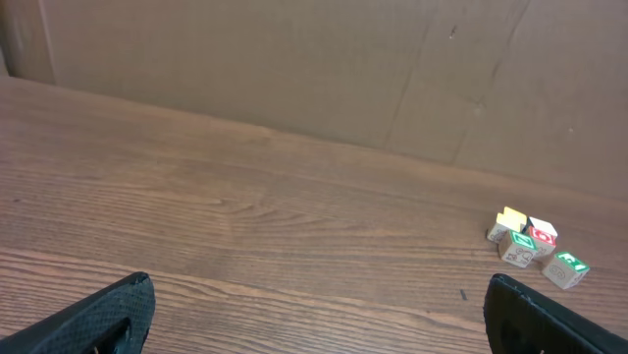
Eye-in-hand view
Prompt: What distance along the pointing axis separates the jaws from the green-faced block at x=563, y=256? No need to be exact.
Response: 23 cm.

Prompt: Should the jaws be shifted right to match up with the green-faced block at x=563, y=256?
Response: Yes.

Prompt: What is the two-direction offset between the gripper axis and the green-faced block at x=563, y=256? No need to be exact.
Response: Right by 30 cm; down by 18 cm.

